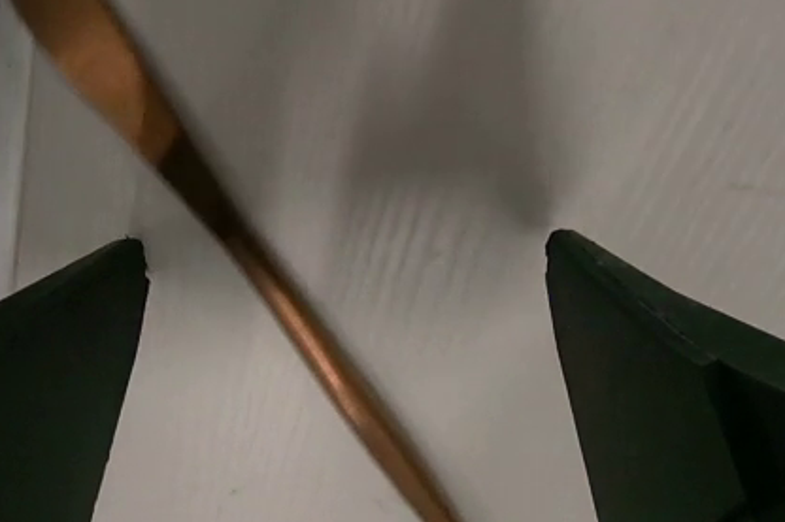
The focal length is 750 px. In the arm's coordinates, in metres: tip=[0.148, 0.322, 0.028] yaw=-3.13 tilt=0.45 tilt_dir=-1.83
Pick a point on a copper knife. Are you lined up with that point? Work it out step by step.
Copper knife: pixel (170, 153)
Where the gripper would land: (342, 237)
Gap right in the picture ~ -0.033 m
Gap up in the picture ~ 0.021 m
Picture right, in the arm's axes = (cos(yaw), sin(yaw)) = (cos(-3.13), sin(-3.13)) = (-1.000, -0.012)
Picture up, in the arm's axes = (-sin(yaw), cos(yaw)) = (0.012, -1.000)
Move = gap right * picture right + gap up * picture up = -0.033 * (-1.000, -0.012) + 0.021 * (0.012, -1.000) = (0.033, -0.021) m
Target = tip + move = (0.148, 0.322) + (0.033, -0.021) = (0.181, 0.301) m
Length of the move = sqrt(0.033**2 + (-0.021)**2) = 0.039 m
Lined up (within 0.02 m)? 0.039 >= 0.02, so no
